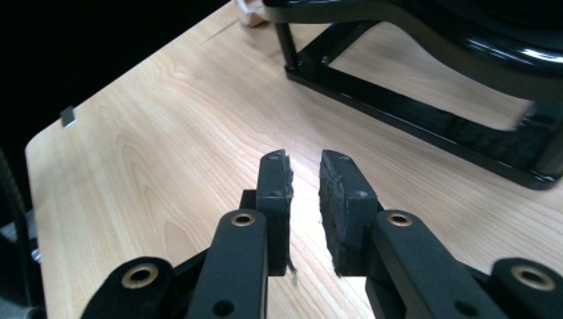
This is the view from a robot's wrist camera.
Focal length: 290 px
Question: Which is nearer in depth, the surface at (57,193) or the surface at (381,299)?
a) the surface at (381,299)
b) the surface at (57,193)
Answer: a

Question: i need the depth for the surface at (502,181)
a) 20.8 cm
b) 58.2 cm
c) 34.8 cm
d) 12.4 cm
Answer: a

Question: Roughly how far is the surface at (464,29) from the surface at (195,202) in the actual scene?
a) 35.6 cm
b) 16.9 cm
c) 24.5 cm
Answer: c

Question: The surface at (84,235) vs the surface at (438,247): is the first one farther from the camera?
a) No
b) Yes
Answer: b

Question: Out of the surface at (464,29) and the surface at (195,202), which one is the farther away?
a) the surface at (195,202)
b) the surface at (464,29)
Answer: a

